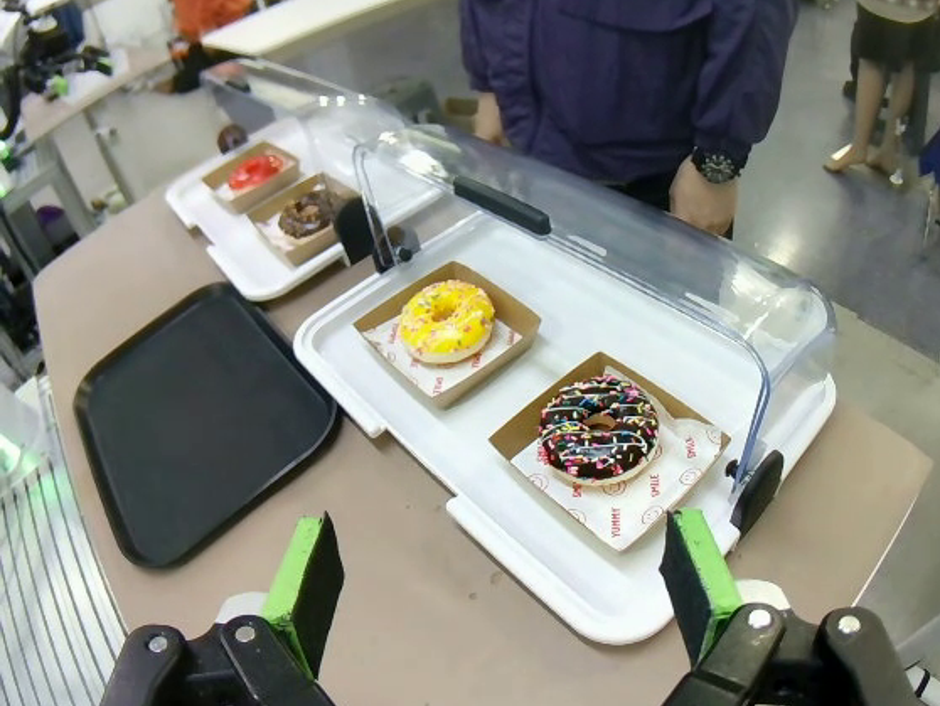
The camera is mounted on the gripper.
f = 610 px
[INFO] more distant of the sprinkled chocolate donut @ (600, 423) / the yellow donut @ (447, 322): the yellow donut
